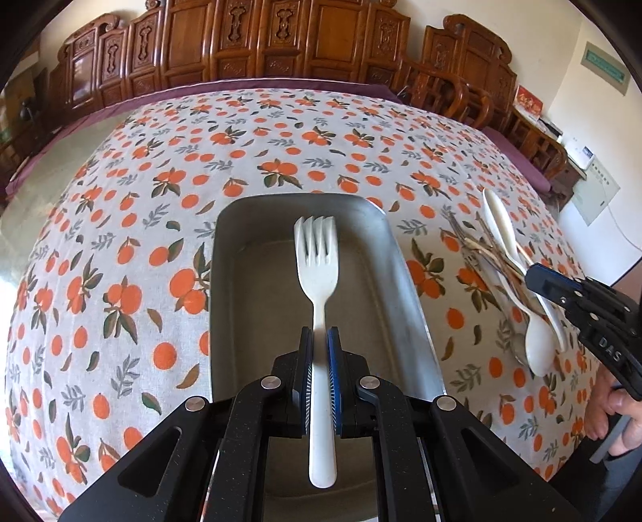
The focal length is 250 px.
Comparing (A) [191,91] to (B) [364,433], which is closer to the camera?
(B) [364,433]

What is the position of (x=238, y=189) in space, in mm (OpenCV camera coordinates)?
(-90, -92, 249)

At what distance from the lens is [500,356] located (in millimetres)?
187

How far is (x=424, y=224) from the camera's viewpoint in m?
0.262

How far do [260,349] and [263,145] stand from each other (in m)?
0.270

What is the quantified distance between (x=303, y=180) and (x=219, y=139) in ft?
0.533

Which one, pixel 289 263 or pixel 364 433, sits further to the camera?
pixel 289 263

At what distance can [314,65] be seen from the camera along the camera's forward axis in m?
0.845

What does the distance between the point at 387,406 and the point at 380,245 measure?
13.7cm

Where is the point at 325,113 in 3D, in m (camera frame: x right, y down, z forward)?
(0.008, -0.301, 0.393)

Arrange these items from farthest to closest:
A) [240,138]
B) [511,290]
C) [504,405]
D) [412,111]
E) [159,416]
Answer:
[412,111], [240,138], [511,290], [504,405], [159,416]

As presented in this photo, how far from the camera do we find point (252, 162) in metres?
0.278

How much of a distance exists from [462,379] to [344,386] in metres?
0.153

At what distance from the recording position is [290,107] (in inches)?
15.38

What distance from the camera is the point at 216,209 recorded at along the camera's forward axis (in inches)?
9.06

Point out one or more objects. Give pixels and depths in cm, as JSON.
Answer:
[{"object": "white plastic fork", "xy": [317, 257], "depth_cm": 15.3}, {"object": "spoon", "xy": [496, 217], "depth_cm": 16.4}, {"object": "grey metal tray", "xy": [405, 273], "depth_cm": 15.4}]

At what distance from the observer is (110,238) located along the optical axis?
194 millimetres

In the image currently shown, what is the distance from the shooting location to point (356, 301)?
0.197 m
